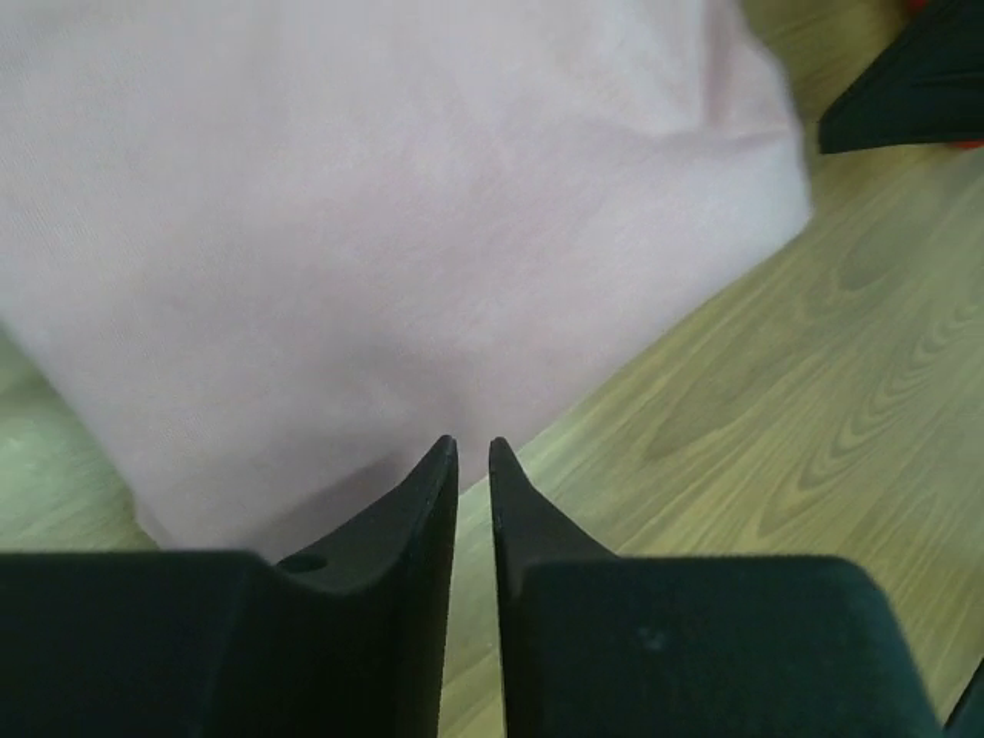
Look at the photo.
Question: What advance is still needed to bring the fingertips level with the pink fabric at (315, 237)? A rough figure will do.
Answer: 62 mm

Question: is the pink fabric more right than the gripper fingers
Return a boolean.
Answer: false

